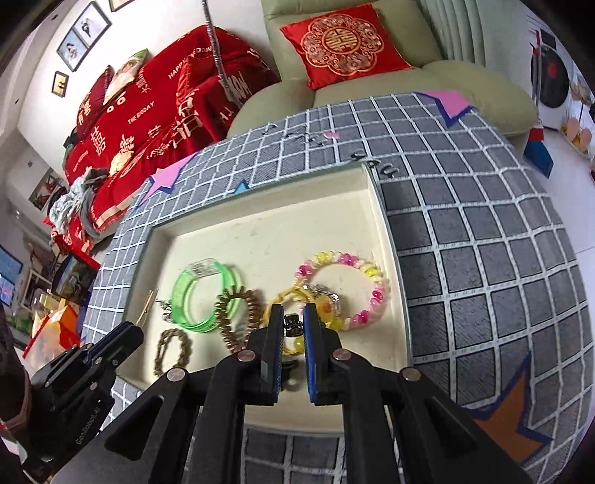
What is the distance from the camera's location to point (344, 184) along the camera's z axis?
0.693ft

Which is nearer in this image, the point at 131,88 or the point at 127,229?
the point at 127,229

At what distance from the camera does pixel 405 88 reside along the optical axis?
18.86 inches

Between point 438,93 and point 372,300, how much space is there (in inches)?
15.57

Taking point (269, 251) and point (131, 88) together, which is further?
point (131, 88)

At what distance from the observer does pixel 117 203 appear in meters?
1.12

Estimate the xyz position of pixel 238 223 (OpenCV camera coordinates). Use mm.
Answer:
(-61, -36, 258)

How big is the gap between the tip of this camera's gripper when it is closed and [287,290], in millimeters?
55

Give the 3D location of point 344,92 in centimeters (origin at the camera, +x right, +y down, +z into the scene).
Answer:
(17.1, -51.8, 58.7)

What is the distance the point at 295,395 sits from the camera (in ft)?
0.48

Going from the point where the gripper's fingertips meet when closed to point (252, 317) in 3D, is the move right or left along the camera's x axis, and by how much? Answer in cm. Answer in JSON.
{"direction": "left", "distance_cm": 3.2}

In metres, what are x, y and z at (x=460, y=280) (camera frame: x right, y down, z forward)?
(0.132, 0.020, 0.142)

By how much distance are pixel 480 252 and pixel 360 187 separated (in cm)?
13.1

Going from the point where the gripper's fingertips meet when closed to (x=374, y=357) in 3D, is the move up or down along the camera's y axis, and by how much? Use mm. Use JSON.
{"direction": "down", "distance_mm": 35}

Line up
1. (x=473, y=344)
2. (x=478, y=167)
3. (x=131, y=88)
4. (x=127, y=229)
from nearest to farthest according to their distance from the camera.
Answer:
(x=473, y=344)
(x=478, y=167)
(x=127, y=229)
(x=131, y=88)

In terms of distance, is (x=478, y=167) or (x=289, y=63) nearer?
(x=478, y=167)

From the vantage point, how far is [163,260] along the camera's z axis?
0.28 meters

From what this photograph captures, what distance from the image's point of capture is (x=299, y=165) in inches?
10.84

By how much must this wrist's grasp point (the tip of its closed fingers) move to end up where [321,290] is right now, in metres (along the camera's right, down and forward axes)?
(0.022, -0.008, 0.047)

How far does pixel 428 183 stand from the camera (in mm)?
194

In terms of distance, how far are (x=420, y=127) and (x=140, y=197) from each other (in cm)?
59.0

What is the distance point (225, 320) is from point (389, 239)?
141 millimetres

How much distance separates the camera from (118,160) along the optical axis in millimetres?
1249

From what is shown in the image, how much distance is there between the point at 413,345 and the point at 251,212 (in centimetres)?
20.8

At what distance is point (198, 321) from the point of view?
0.688ft

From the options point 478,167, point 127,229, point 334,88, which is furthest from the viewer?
point 334,88

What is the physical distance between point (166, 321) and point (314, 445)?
0.20 meters
